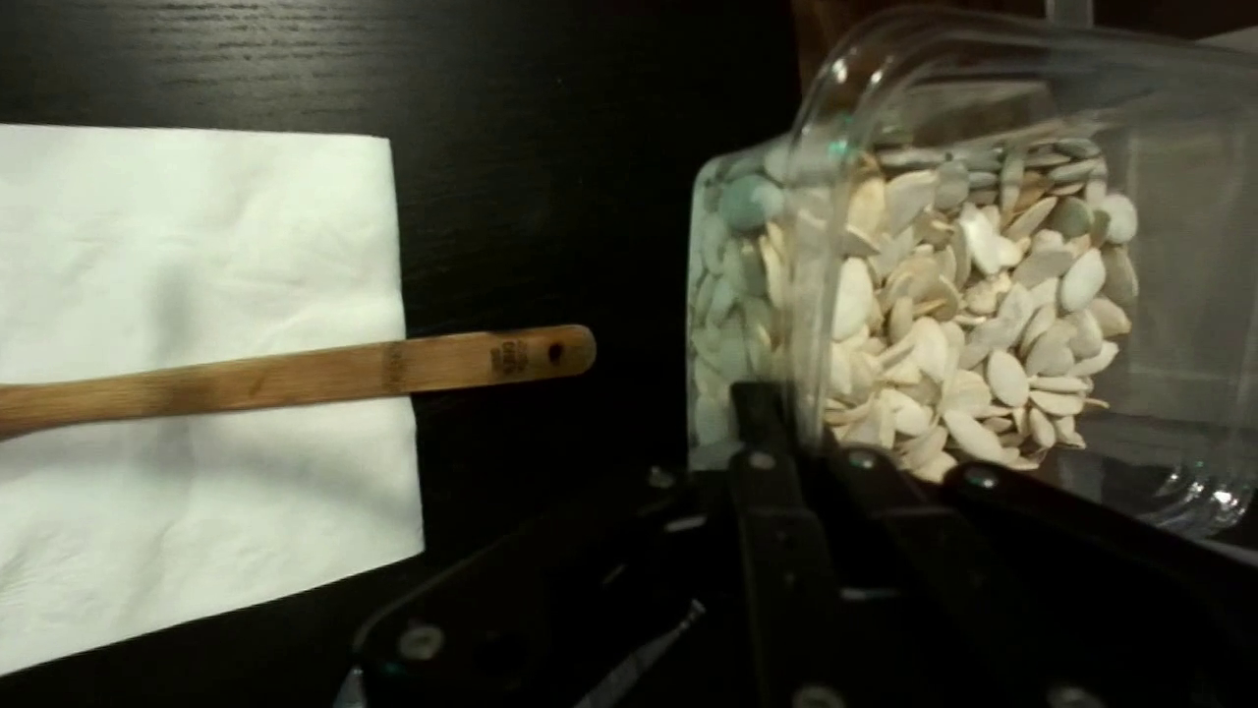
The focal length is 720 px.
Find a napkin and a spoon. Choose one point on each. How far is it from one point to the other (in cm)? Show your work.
Napkin: at (207, 266), depth ≈ 24.1 cm
Spoon: at (443, 370), depth ≈ 28.4 cm
Difference across the image ≈ 7.6 cm
Depth difference = 28.4 - 24.1 = 4.3 cm
Straight-line distance = √(difference across the image² + depth difference²) = √(7.6² + 4.3²) = 8.7 cm
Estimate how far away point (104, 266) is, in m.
0.226
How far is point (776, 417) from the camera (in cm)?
15.0
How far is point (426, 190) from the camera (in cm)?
27.9
